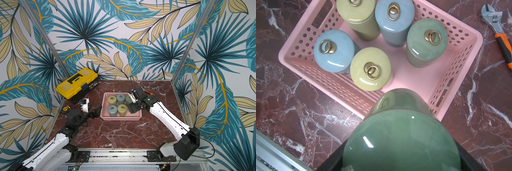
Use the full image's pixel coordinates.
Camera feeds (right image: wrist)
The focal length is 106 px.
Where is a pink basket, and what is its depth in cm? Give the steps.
Position in the image: (477, 38)
Endpoints: (307, 8), (455, 95)
Apparent size = sqrt((455 - 307)^2 + (95 - 8)^2) = 172 px
True size ≈ 34.3 cm
Depth = focal length * true size / apparent size = 106 * 34.3 / 172 = 21.1 cm
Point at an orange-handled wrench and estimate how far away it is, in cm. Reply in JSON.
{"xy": [502, 38], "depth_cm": 28.0}
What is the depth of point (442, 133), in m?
0.065
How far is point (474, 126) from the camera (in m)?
0.280
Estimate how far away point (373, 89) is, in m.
0.199
